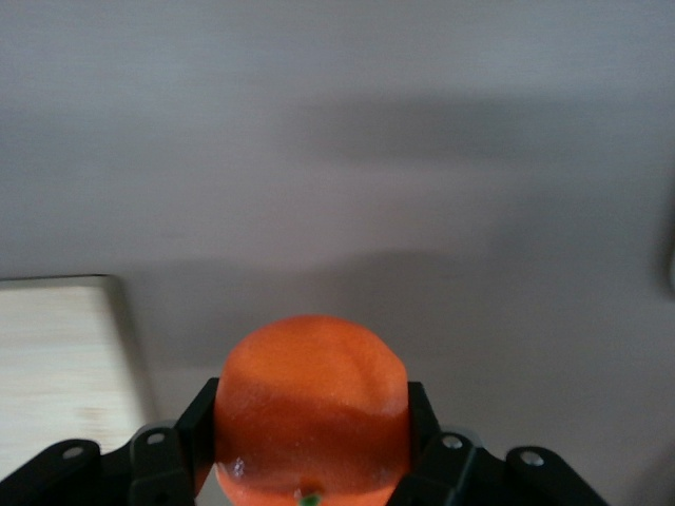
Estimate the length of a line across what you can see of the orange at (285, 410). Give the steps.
Real span ≈ 6.3 cm
Edges: (214, 410), (407, 410)
Span in the image = 407 − 214 = 193 px
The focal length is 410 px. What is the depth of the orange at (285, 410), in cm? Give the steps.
Distance from the camera = focal length × real span ÷ span in the image = 410 × 6.3 ÷ 193 = 13.4 cm
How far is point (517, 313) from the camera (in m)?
0.26
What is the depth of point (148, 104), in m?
0.21
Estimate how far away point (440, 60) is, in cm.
20.7
